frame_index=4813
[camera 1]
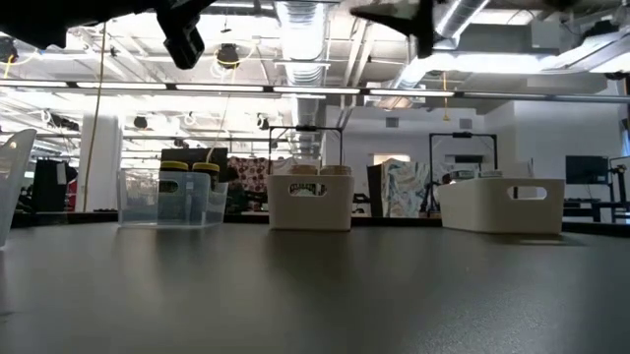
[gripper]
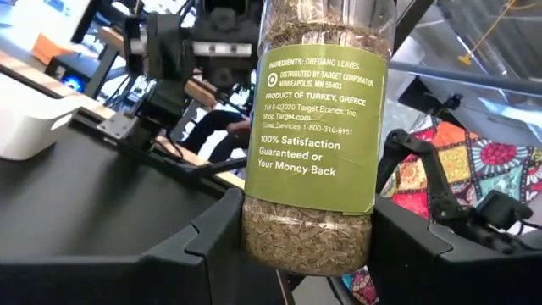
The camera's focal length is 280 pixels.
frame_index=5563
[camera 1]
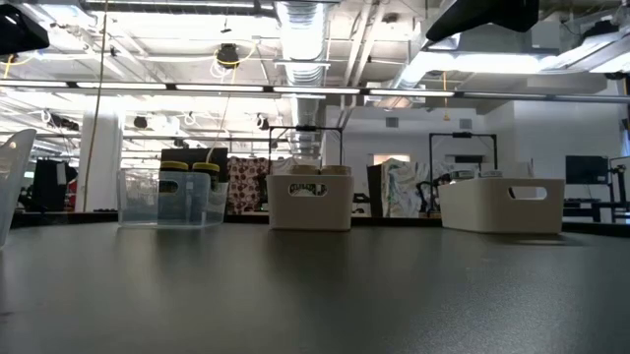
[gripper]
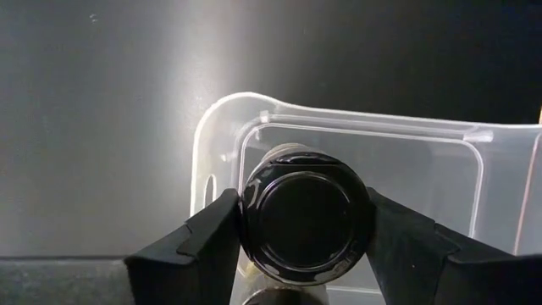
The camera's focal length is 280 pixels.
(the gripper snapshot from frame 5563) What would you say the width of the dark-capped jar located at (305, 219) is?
roughly 46 millimetres

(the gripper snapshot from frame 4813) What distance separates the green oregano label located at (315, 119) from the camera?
Its depth is about 81 millimetres.

